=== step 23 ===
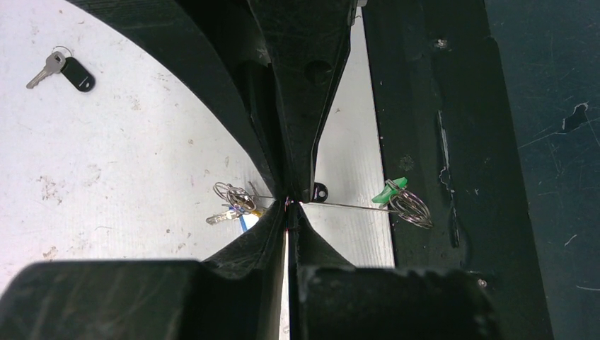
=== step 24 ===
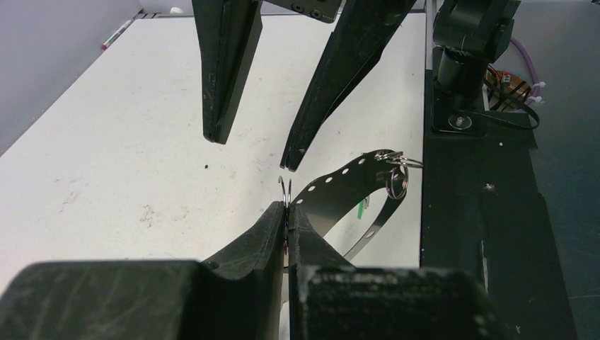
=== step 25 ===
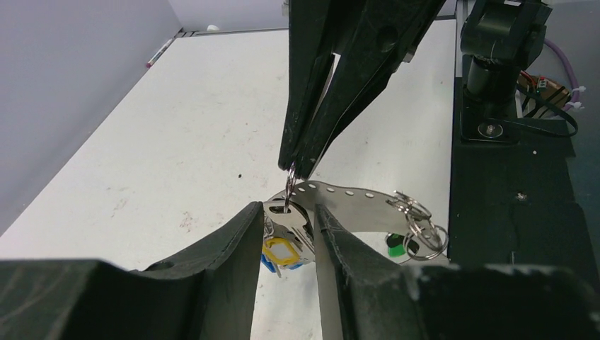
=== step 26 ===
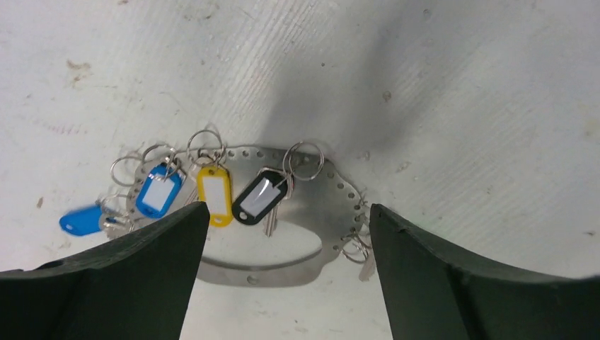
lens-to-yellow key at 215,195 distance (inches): 8.3
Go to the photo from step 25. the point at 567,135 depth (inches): 15.2
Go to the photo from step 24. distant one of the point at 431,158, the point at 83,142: point at 83,142
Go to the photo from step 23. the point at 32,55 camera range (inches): 13.5
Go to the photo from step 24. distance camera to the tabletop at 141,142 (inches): 20.0
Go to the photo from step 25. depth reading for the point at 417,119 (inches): 18.6
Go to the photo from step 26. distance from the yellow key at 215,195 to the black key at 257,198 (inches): 1.2
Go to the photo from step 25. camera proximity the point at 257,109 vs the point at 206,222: point at 206,222
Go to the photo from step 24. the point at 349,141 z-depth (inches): 17.4
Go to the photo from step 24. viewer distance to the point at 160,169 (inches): 18.3
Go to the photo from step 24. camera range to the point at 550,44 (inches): 19.7
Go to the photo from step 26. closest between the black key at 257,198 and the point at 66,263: point at 66,263
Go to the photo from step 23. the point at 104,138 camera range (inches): 12.8
